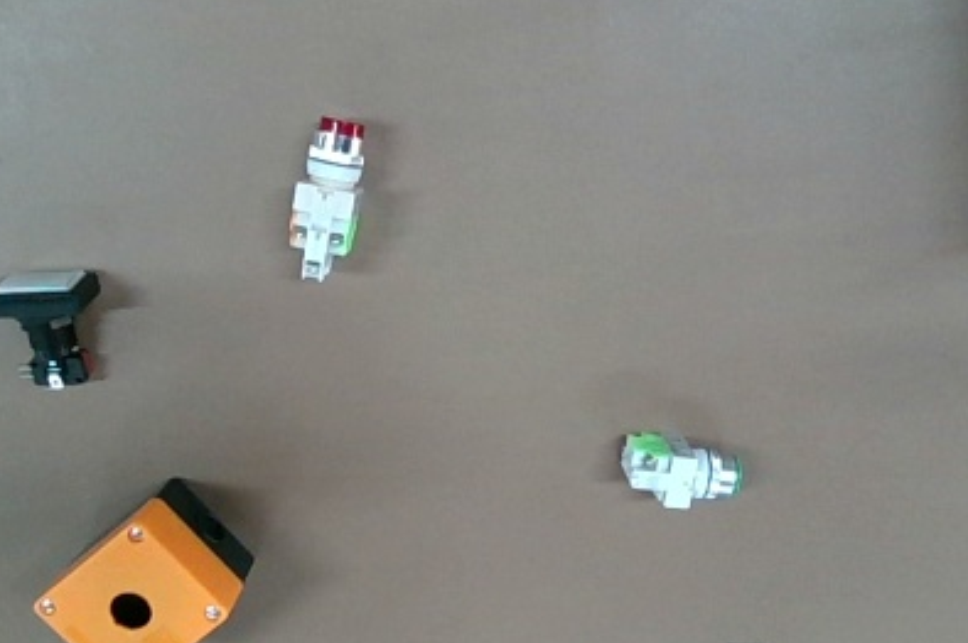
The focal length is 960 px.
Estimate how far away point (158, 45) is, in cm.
49.3
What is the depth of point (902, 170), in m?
0.523
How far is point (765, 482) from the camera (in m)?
0.562
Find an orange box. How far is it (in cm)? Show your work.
Location: (160, 582)
Edge pixels: (104, 541), (198, 641)
Span in the image = √((198 - 104)² + (641 - 541)²) = 137 px
Actual span ≈ 7.1 cm
Distance from the camera = focal length × actual span / span in the image = 960 × 7.1 / 137 = 49.8 cm
